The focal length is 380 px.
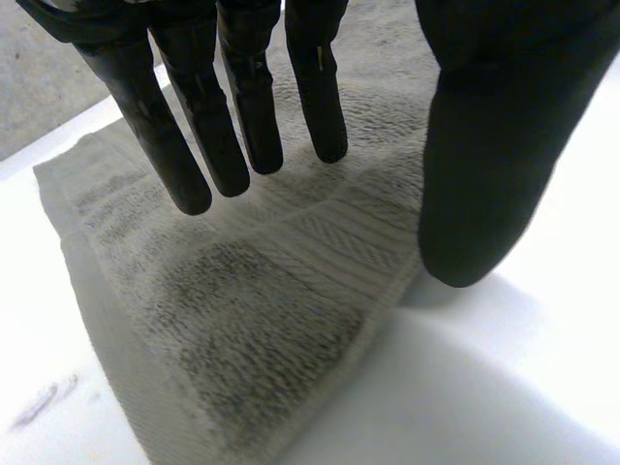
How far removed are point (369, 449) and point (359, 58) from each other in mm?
230

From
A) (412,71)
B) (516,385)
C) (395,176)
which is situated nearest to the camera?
(516,385)

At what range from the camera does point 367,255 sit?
0.437 ft

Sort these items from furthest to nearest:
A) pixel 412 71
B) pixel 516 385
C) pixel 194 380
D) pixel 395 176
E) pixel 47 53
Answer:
pixel 47 53
pixel 412 71
pixel 395 176
pixel 194 380
pixel 516 385

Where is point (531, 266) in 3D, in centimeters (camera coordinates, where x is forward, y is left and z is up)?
(11.1, -6.5, -0.9)

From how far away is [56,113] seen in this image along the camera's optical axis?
1.883 ft

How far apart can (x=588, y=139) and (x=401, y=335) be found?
102mm

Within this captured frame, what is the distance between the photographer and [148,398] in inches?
4.83

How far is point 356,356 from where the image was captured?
0.356ft

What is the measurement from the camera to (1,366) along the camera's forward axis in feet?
0.543

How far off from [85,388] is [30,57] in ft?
1.954

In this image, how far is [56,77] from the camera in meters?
0.560

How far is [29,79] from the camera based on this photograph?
1.781 feet

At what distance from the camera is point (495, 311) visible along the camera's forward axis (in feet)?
0.344

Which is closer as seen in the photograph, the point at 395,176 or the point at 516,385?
the point at 516,385

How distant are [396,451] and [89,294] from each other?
153 mm

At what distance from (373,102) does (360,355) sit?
0.460 ft

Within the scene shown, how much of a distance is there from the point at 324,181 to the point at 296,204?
1.7cm

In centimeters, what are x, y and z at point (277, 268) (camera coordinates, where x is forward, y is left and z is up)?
(14.4, 1.3, -1.3)

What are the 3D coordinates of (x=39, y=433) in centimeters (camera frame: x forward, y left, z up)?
(13.0, 9.4, -6.8)

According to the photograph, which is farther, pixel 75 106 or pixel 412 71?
pixel 75 106

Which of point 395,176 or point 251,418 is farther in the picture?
point 395,176

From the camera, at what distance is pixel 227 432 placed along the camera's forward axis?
10.5 cm
